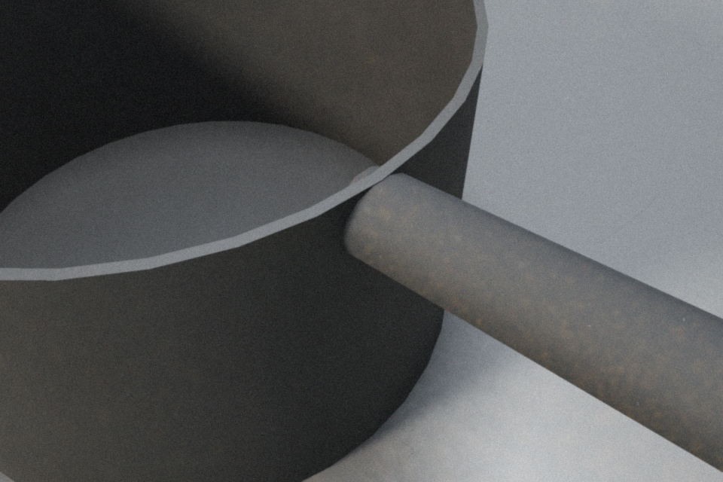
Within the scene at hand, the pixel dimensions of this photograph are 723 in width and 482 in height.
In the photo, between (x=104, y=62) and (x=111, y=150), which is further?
(x=111, y=150)

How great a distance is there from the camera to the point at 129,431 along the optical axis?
0.187 m

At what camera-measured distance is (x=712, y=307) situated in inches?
11.05

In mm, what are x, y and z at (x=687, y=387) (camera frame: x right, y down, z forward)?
(49, 22, 113)

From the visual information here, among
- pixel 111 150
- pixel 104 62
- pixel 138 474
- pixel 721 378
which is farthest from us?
pixel 111 150

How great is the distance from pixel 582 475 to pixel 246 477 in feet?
0.344

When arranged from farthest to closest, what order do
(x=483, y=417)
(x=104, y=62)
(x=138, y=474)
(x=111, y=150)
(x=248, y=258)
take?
(x=111, y=150)
(x=104, y=62)
(x=483, y=417)
(x=138, y=474)
(x=248, y=258)

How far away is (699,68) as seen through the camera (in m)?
0.388

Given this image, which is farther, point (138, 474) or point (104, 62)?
point (104, 62)

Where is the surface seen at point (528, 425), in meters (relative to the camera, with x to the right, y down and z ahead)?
(0.055, 0.061, 0.248)

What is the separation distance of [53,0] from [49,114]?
0.161ft

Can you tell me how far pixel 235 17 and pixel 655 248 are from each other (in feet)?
0.652

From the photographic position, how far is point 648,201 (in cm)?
32.0

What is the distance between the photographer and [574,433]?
0.245 m

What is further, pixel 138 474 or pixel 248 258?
pixel 138 474

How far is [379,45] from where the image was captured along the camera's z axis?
29.1 centimetres

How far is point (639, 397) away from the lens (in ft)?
0.389

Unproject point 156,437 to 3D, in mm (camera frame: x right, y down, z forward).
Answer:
(-52, 50, 191)

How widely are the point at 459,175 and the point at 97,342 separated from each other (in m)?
0.104

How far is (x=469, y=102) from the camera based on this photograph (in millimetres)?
187

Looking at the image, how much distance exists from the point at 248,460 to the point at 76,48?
0.193 metres

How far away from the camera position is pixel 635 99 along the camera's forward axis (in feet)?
1.215

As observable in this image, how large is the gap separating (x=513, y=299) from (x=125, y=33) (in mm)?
242
